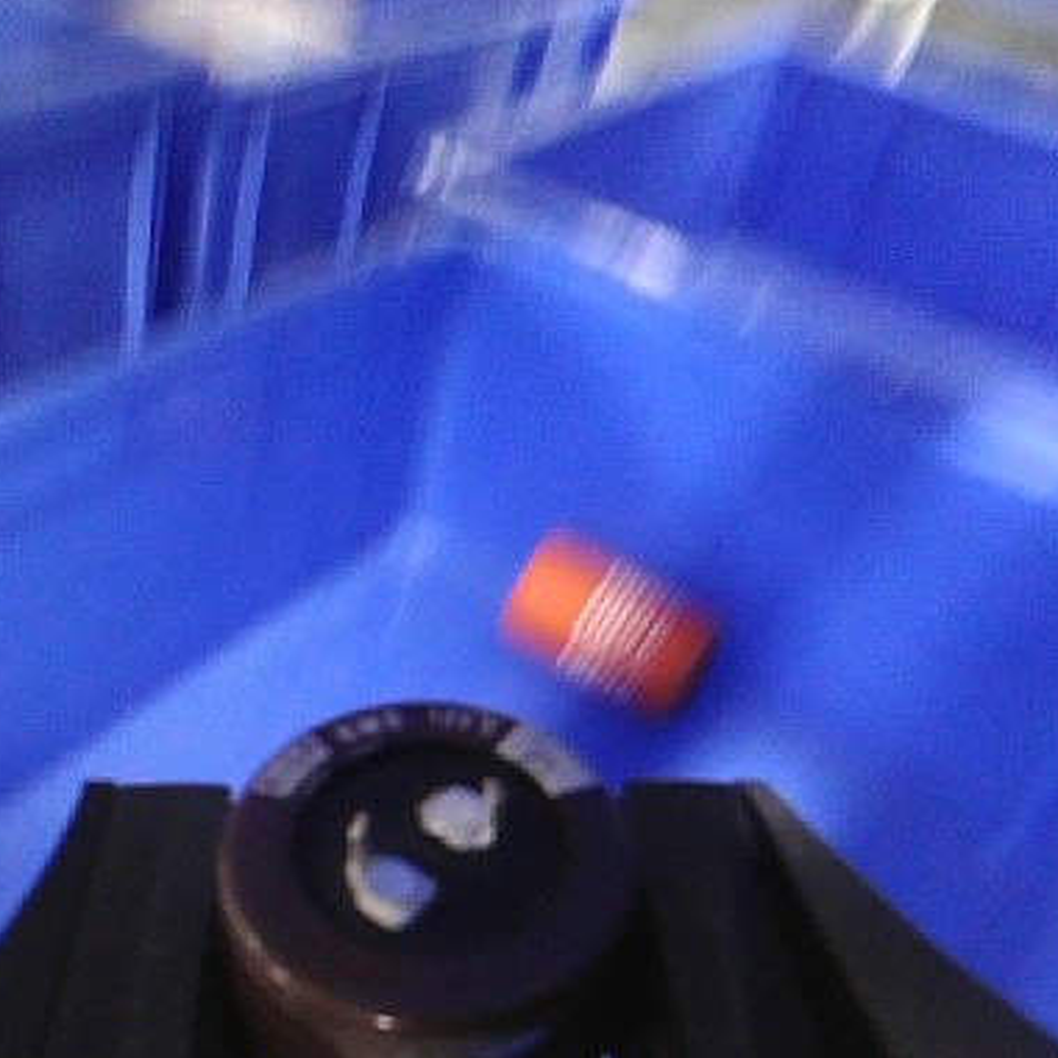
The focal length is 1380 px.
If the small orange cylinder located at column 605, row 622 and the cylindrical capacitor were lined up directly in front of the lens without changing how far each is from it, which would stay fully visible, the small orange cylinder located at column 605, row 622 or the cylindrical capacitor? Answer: the cylindrical capacitor
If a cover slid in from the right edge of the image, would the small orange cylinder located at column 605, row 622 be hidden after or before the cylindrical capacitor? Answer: before
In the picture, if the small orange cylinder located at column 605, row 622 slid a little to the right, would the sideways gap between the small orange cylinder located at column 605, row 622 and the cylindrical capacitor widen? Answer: yes
